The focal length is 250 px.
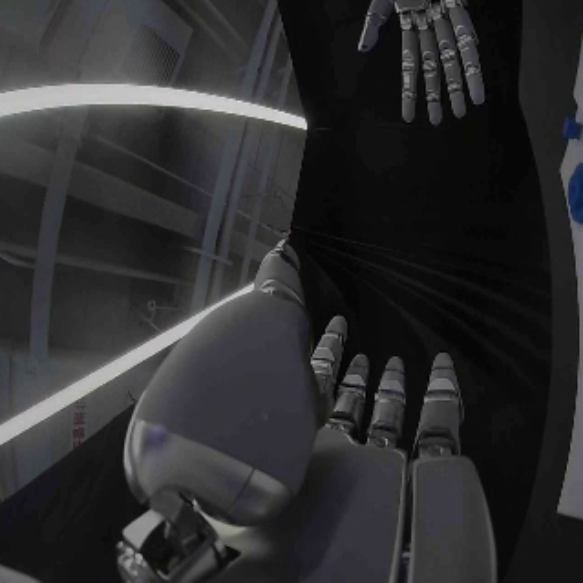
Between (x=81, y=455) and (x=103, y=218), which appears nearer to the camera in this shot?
(x=81, y=455)

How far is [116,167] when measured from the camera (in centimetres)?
163.6

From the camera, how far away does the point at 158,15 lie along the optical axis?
62.67 inches

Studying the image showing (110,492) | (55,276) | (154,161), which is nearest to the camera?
(110,492)

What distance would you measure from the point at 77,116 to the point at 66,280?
40.04 inches

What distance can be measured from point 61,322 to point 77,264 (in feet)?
1.339

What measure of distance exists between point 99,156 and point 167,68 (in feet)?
3.338

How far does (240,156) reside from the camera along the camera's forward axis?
251.2 cm

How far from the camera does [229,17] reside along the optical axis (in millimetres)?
2269

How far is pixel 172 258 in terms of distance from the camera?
217.9 cm

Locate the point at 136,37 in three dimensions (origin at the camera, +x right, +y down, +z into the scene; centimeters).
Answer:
(-136.8, -181.6, 150.5)

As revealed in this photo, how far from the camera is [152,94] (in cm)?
133.4

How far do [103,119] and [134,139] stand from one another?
12.27 inches

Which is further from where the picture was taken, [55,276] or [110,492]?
[55,276]

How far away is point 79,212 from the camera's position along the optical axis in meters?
1.433

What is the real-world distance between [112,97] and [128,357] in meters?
1.367

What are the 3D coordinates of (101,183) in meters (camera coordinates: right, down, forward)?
(-1.458, -0.656, 1.514)

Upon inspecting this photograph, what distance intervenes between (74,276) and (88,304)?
0.227 meters

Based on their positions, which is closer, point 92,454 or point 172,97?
point 92,454

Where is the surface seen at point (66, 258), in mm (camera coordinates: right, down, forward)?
(-1695, -182, 1419)

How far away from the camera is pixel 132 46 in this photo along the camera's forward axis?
151.3cm

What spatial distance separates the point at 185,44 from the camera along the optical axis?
194.4 cm

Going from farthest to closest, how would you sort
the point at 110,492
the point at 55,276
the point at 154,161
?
the point at 154,161 > the point at 55,276 > the point at 110,492
